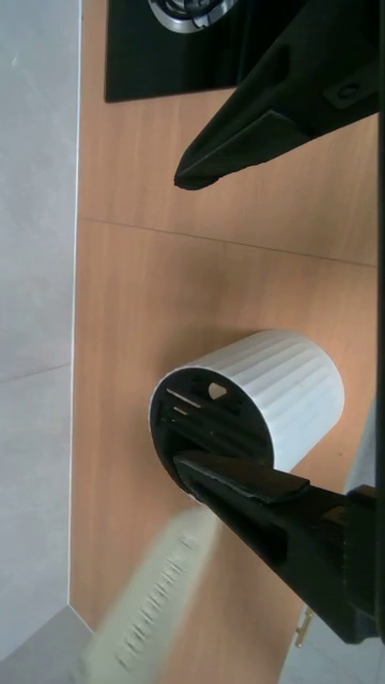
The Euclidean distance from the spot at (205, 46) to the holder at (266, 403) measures 0.49 metres.
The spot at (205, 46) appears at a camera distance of 0.47 metres.
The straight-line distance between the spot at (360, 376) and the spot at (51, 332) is 0.58 metres.
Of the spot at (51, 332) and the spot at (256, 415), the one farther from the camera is the spot at (51, 332).
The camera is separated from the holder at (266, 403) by 0.31 metres.
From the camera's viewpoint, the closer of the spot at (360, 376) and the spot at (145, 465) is the spot at (360, 376).
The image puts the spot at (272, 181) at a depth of 0.45 metres.
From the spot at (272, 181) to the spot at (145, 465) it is 0.60 metres.
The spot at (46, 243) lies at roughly 0.65 metres from the camera.
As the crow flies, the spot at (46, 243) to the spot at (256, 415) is 0.54 metres.
